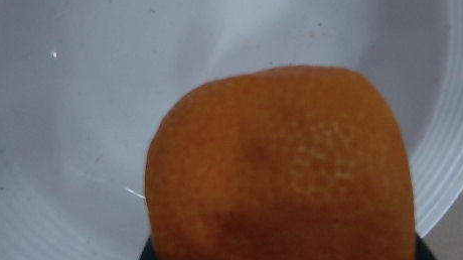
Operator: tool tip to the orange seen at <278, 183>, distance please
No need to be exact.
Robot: 6 cm
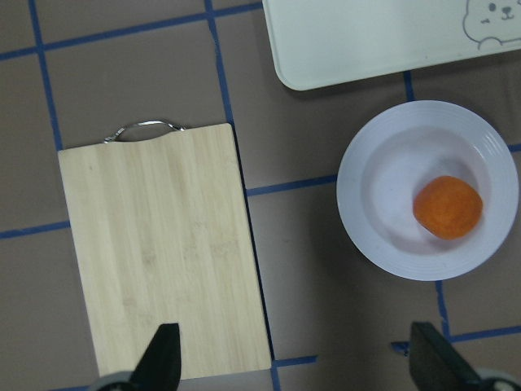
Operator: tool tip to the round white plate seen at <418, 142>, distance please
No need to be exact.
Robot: 40 cm
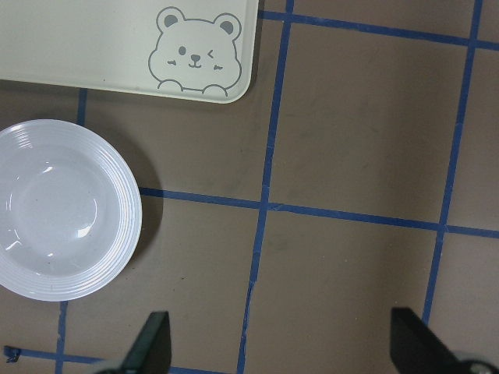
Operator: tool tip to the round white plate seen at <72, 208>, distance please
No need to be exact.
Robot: 39 cm
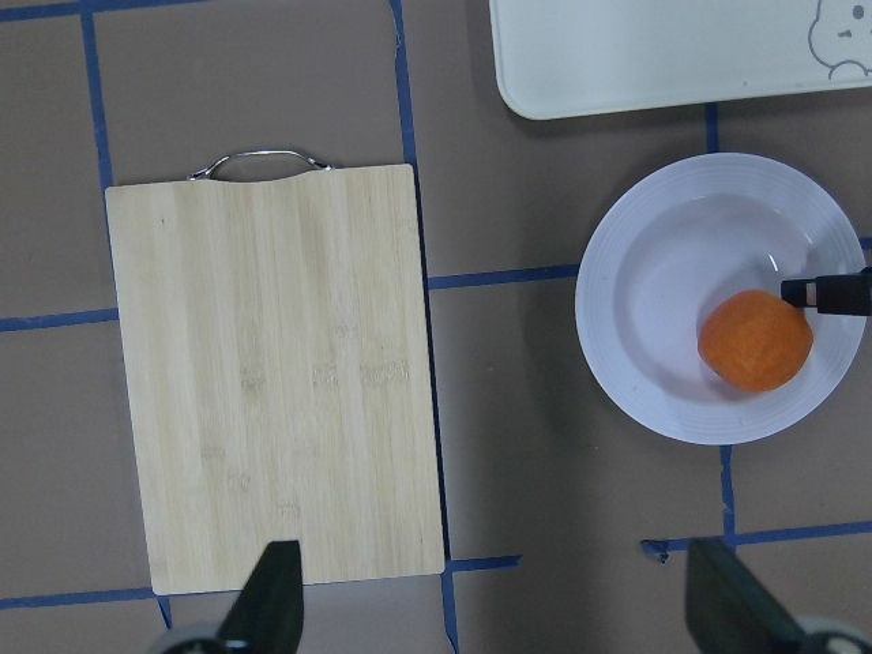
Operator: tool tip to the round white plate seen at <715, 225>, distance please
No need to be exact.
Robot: 42 cm
